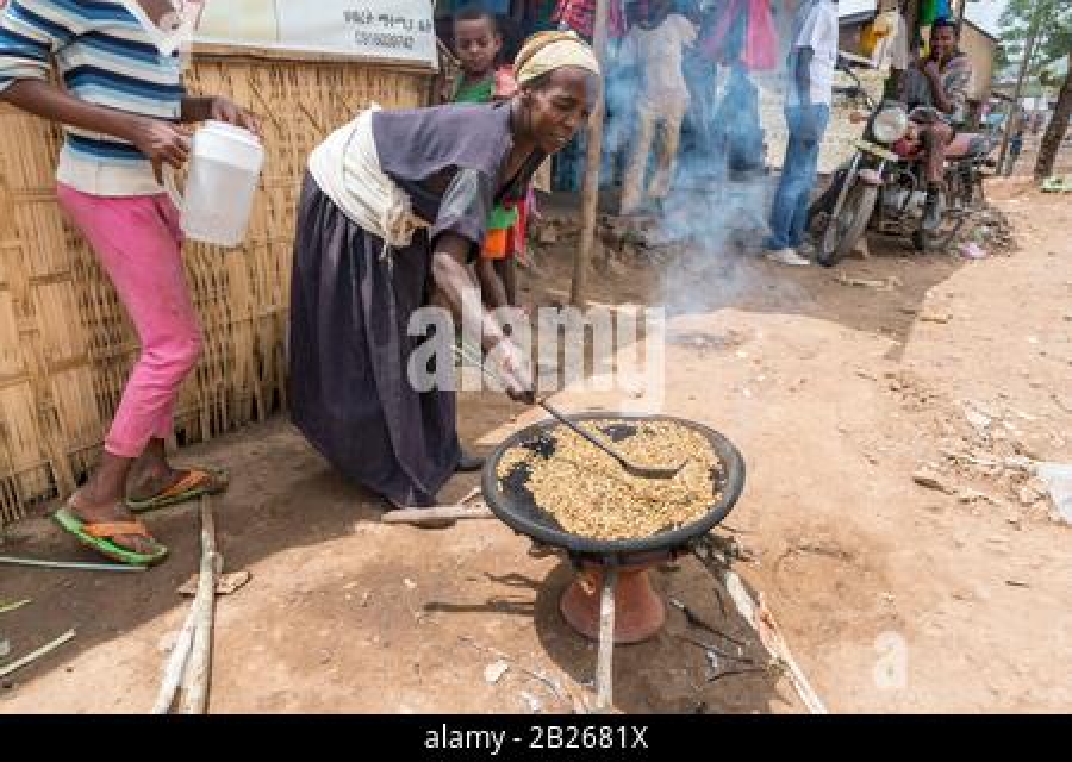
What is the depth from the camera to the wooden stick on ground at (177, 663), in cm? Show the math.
Edges: (196, 601), (160, 714)
Real span across the view ~ 32.5 cm
Apparent span = sqrt((196 - 160)**2 + (714 - 601)**2) = 119 px
Focal length ~ 770 px
Depth = focal length * real span / apparent span = 770 * 32.5 / 119 = 210.3 cm
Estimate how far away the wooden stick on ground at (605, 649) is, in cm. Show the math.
Edges: (606, 571), (604, 712)
Real span across the view ~ 36.0 cm
Apparent span = sqrt((606 - 604)**2 + (712 - 571)**2) = 141 px
Depth = focal length * real span / apparent span = 770 * 36.0 / 141 = 196.6 cm
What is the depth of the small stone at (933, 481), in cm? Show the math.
Edges: (911, 475), (954, 490)
Real span across the view ~ 20.2 cm
Apparent span = sqrt((954 - 911)**2 + (490 - 475)**2) = 46 px
Depth = focal length * real span / apparent span = 770 * 20.2 / 46 = 338.1 cm
